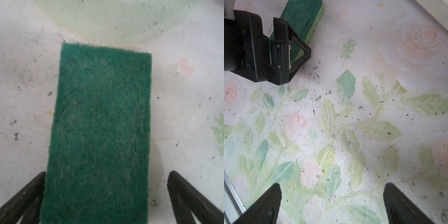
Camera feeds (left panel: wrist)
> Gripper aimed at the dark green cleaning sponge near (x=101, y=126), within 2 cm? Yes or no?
No.
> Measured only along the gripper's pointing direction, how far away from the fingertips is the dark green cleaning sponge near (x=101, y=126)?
0.01 m.
